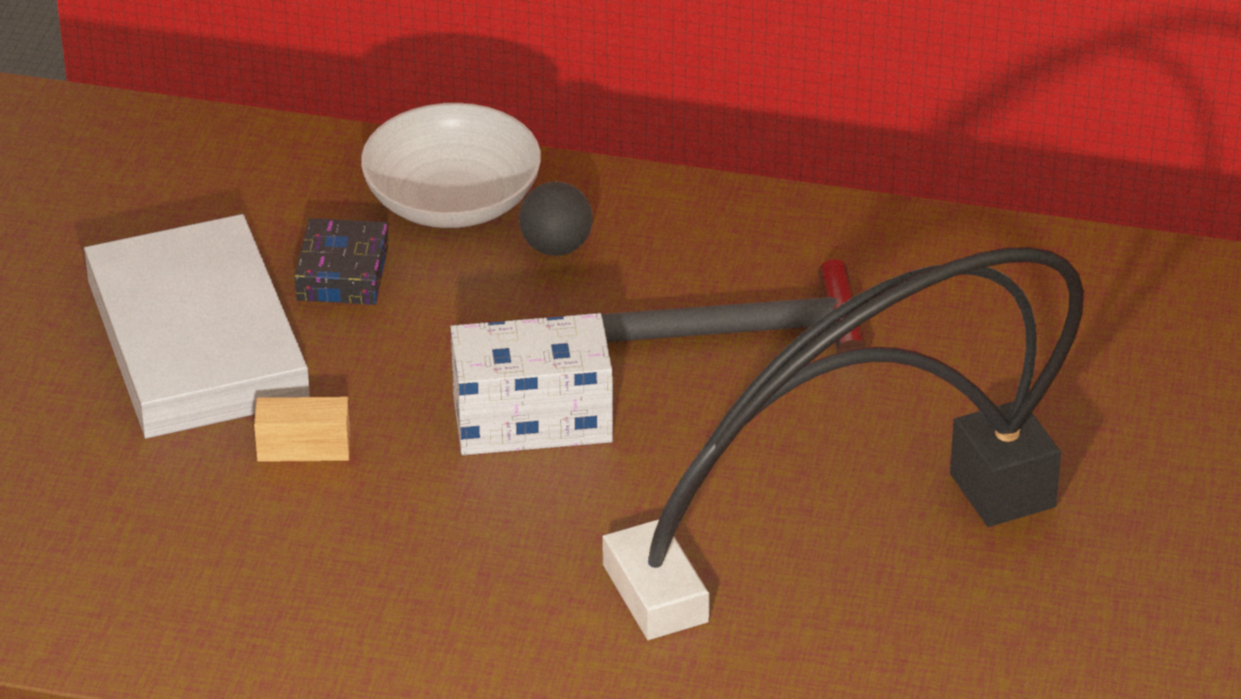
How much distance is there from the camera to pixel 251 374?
3351 mm

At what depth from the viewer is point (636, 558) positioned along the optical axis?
3186 millimetres

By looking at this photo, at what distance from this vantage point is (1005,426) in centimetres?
324.1

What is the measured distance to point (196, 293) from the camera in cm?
343.3

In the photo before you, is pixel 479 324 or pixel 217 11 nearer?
pixel 479 324

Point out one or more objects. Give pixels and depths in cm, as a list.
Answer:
- bowl (451, 164): 362.7 cm
- box (341, 261): 348.3 cm

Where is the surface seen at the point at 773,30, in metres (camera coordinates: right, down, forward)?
(0.148, -0.309, 3.795)

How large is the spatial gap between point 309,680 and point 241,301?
1.415 ft

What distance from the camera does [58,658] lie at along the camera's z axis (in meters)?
3.15

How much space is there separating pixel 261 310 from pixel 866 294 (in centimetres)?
61.8

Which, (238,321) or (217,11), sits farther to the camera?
(217,11)

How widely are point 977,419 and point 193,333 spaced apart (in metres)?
0.68

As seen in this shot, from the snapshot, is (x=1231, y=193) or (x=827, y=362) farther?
(x=1231, y=193)

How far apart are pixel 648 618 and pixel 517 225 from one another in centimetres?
54.4

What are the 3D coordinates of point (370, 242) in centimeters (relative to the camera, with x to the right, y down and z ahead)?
(-22.4, -9.6, 350.3)

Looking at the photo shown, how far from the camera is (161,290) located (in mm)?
3436

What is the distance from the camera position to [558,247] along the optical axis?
350.1 cm

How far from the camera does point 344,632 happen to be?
317.5 centimetres
